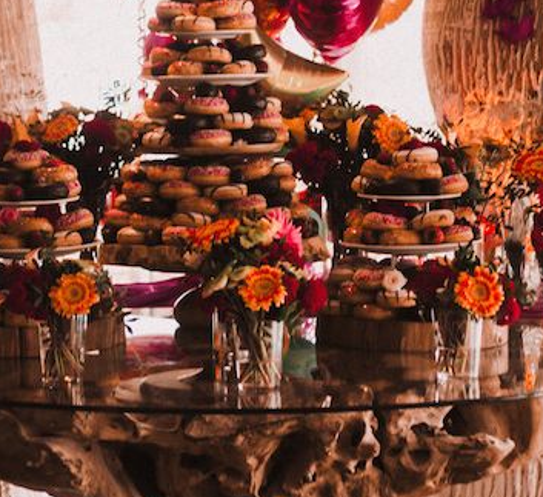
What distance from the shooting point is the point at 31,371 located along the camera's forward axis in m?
3.26

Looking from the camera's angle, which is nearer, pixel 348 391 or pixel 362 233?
pixel 348 391

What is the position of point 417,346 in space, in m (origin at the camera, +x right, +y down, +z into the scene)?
(0.29, 0.19, 3.44)

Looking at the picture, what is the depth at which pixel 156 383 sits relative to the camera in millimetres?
3115

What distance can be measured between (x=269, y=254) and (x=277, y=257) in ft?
0.05

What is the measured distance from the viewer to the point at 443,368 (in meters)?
3.23

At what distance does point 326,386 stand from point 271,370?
121mm

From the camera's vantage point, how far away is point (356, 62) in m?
8.33

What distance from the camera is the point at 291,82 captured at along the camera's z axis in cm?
447

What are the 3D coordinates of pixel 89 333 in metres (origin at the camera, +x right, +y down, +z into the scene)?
(-0.36, 0.17, 3.46)

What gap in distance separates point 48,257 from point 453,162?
86 cm

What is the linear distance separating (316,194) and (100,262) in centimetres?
60

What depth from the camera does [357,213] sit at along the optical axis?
11.9ft

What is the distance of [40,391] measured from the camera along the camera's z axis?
3043 millimetres

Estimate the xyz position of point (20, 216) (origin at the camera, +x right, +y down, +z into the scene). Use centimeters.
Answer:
(-51, -7, 356)

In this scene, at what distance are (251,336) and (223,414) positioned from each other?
20cm

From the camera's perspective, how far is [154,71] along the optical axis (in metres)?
3.79

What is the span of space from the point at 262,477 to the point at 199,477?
12cm

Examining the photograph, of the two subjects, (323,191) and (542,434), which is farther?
(323,191)

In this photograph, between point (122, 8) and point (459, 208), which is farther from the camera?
point (122, 8)

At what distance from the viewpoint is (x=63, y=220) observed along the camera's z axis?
11.8ft

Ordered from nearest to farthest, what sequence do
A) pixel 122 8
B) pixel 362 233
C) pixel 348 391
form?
pixel 348 391
pixel 362 233
pixel 122 8

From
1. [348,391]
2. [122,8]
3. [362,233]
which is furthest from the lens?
[122,8]
